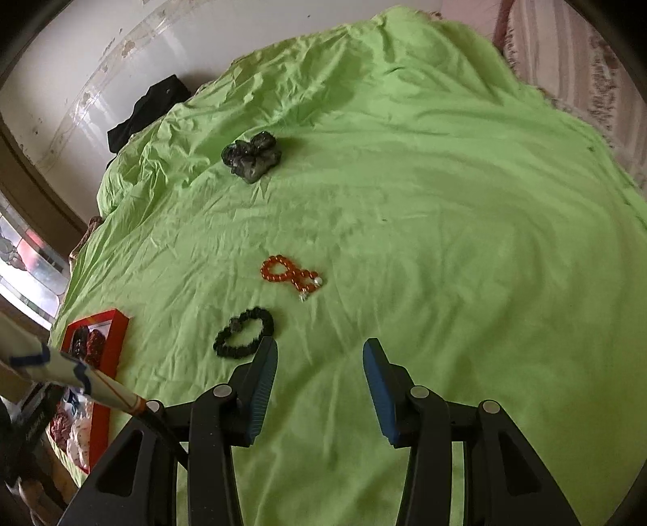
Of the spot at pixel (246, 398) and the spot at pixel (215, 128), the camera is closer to the spot at pixel (246, 398).
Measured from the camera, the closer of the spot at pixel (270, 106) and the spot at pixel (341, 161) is the spot at pixel (341, 161).
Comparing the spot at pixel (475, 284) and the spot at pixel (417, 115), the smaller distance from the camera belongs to the spot at pixel (475, 284).
